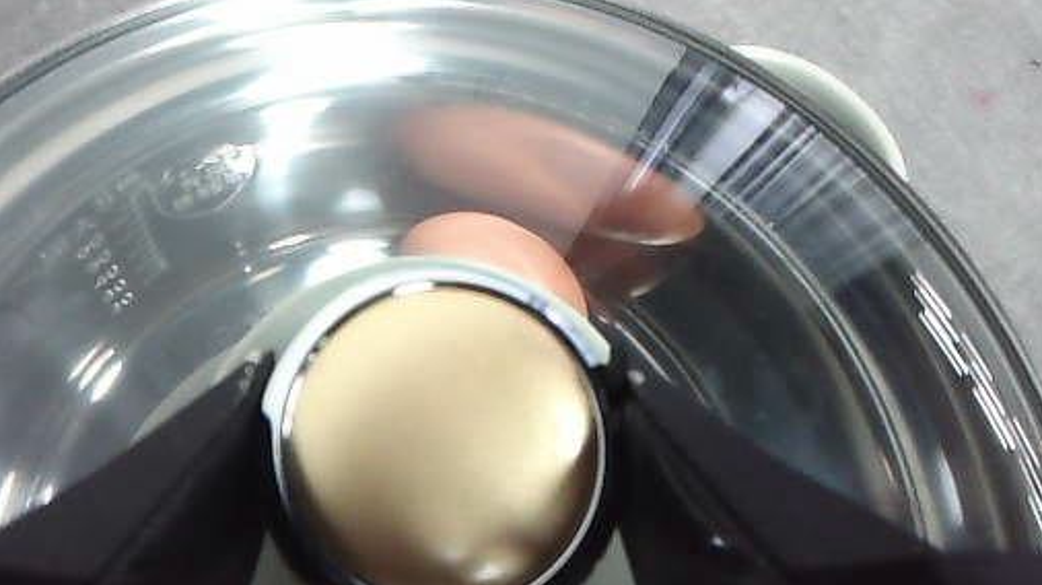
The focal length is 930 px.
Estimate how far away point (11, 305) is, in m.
0.185
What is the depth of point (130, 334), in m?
0.198
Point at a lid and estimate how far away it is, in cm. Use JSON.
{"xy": [239, 145], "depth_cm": 19.9}
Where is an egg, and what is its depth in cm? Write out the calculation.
Location: (480, 237)
Edges: (419, 223), (577, 278)
Size in pixels = √((577 - 419)² + (278 - 223)²) = 167 px
Actual size ≈ 3.4 cm
Distance = focal length · actual size / size in pixels = 930 · 3.4 / 167 = 18.9 cm
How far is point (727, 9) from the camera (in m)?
0.418
